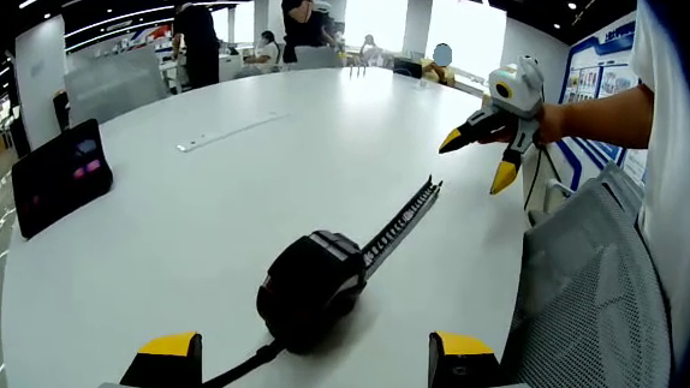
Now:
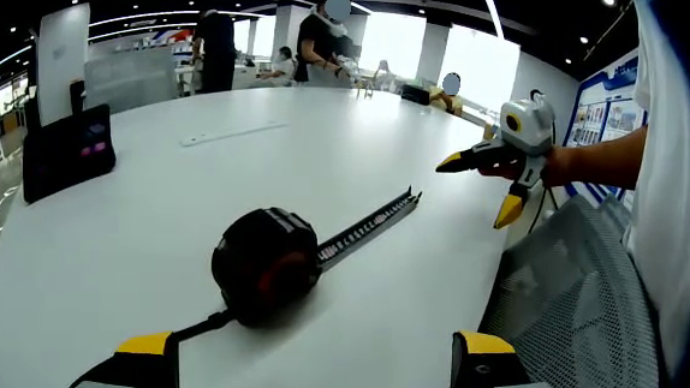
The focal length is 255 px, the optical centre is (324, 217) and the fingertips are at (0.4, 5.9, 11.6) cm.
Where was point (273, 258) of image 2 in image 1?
[327, 289]
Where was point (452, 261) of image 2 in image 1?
[483, 254]
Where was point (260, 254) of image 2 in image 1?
[312, 286]
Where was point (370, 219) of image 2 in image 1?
[399, 217]
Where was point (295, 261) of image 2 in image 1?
[349, 287]
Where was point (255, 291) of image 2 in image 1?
[306, 321]
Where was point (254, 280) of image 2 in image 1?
[306, 311]
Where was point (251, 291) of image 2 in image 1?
[303, 323]
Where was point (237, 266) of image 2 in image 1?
[287, 300]
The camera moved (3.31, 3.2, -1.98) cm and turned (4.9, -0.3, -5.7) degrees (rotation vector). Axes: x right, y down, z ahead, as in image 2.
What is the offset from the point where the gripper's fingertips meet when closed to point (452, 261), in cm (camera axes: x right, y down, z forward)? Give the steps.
Same point in image 1: (483, 254)
Lens distortion: too large to triangulate
Estimated depth ~ 30.6 cm
Right of the camera ~ 17.2 cm
Down from the camera ~ 5.8 cm
Offset = (right, down, depth) - fingertips = (17.2, 5.8, 30.6) - (0.4, 5.9, 11.6) = (16.8, -0.1, 19.0) cm
Between the fingers? no
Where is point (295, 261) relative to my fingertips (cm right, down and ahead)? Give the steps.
Same point in image 1: (349, 287)
Lens distortion: small
Without the rotation = (349, 287) rotated by (-4.9, 0.3, 5.7) degrees = (343, 313)
Parallax in y = 313 - 261 = 52 px
Pixels from centre = 313 - 217 = 96 px
Depth = (focal length * move down - pixels from centre * move ahead) / parallax = (255 * 3.2 - 96 * (-1.98)) / 52 = (816 - (-190.08)) / 52 = 1006.08 / 52 = 19.3 cm
Right of the camera = (x - centre x) * depth / focal length = (295 - 324) * 19.3 / 255 = -2.2 cm
Down from the camera = (y - centre y) * depth / focal length = (261 - 217) * 19.3 / 255 = 3.3 cm
Offset = (right, down, depth) - fingertips = (-2.2, 3.3, 19.3) - (0.4, 5.9, 11.6) = (-2.6, -2.6, 7.7) cm
Between the fingers? no
